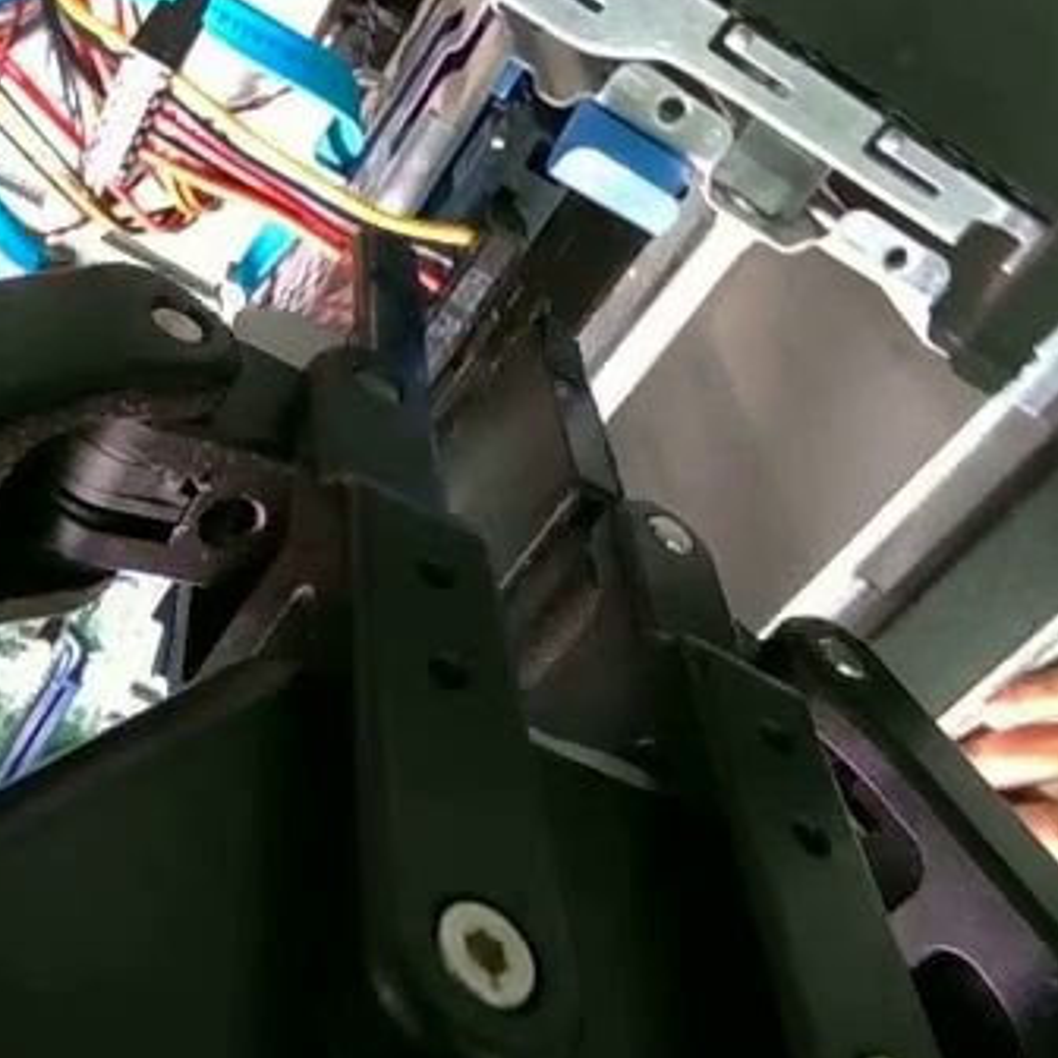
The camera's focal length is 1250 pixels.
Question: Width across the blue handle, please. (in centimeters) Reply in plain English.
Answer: I'd put it at 1.0 centimeters.

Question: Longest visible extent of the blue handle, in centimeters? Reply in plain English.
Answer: Around 1.7 centimeters, longest side.

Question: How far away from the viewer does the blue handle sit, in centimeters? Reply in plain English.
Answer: Looks like 15.1 centimeters.

